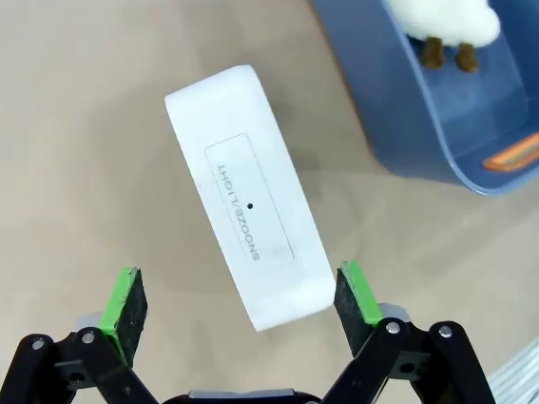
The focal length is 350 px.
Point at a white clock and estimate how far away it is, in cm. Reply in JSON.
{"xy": [246, 223], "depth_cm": 15.9}
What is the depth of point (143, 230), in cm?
22.7
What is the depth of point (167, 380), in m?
0.228
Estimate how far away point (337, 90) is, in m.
0.236
